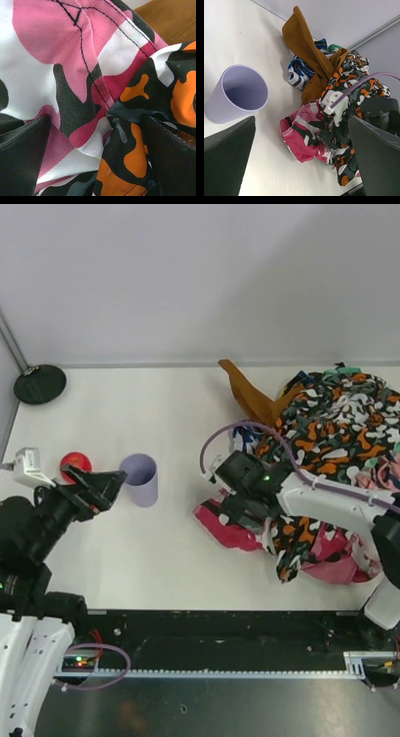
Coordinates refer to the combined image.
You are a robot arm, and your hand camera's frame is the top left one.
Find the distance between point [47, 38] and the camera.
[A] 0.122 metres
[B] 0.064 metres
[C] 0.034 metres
A
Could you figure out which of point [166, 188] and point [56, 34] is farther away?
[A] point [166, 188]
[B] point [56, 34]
B
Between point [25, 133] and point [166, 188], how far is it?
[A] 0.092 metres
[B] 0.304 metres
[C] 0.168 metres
A
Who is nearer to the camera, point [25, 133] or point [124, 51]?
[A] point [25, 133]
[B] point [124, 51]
A
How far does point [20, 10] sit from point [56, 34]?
0.028 metres
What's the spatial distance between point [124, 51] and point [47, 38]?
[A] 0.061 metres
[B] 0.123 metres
A
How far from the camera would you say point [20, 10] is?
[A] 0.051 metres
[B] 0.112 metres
B
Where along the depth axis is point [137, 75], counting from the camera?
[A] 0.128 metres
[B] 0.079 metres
A
